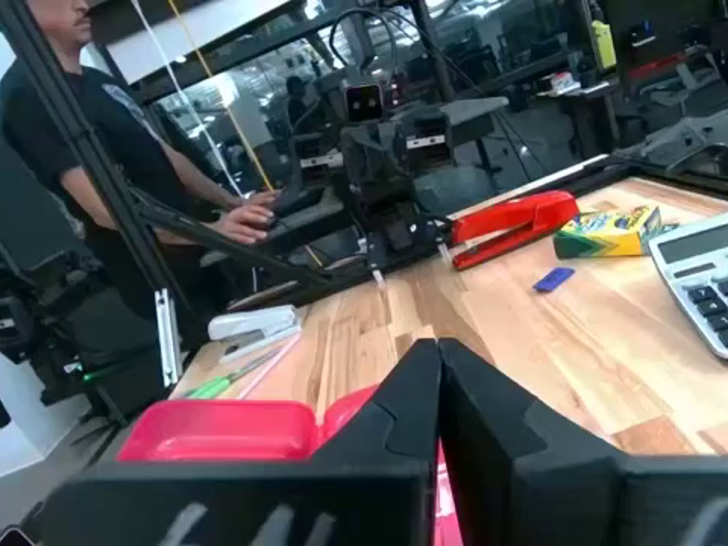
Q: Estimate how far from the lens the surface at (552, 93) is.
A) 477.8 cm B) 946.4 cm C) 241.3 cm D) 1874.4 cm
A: C
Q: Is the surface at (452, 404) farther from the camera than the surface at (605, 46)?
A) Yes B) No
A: B
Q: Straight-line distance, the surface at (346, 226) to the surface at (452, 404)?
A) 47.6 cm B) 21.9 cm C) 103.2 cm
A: C
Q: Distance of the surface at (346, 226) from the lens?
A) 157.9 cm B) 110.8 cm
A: B
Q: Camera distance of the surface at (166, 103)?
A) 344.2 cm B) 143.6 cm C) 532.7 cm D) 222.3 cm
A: A
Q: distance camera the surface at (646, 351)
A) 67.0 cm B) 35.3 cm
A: B
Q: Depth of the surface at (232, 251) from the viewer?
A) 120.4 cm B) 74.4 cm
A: B
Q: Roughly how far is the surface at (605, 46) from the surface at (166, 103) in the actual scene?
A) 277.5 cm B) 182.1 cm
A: A
